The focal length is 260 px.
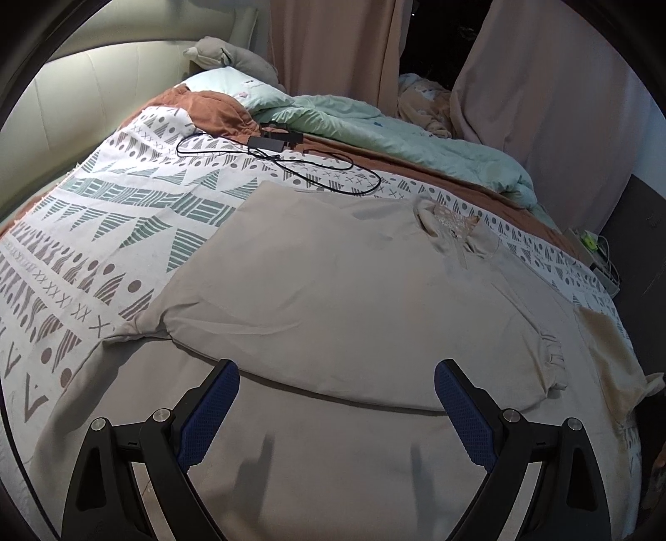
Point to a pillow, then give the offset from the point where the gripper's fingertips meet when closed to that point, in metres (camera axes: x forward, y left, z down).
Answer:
[225, 83], offset (0.466, 0.368, -0.728)

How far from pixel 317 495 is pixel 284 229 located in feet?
0.926

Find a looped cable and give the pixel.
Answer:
(279, 160)

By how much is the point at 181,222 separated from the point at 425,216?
1.231ft

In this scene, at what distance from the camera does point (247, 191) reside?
0.382 m

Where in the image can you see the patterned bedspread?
(125, 208)

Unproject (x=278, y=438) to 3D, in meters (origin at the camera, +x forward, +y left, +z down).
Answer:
(0.144, 0.036, 0.098)

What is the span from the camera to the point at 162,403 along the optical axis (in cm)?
13.4

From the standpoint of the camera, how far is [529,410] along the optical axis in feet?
0.611

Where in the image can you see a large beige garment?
(333,291)

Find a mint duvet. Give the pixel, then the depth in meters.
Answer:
[375,121], 0.956 meters

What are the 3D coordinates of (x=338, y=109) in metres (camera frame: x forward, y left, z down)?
(0.888, -0.016, -0.759)

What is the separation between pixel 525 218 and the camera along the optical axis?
2.261ft

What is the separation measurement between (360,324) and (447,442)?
0.130m

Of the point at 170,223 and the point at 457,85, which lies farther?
the point at 457,85

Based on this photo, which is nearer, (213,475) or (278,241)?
(213,475)

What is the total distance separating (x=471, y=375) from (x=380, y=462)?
0.408 feet

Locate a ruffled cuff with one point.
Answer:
[554,362]

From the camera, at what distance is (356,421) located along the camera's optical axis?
0.165 meters

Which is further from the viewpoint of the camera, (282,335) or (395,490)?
(282,335)

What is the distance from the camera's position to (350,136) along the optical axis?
708 mm

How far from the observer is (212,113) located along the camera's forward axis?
0.534 meters

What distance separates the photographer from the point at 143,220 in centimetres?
27.0
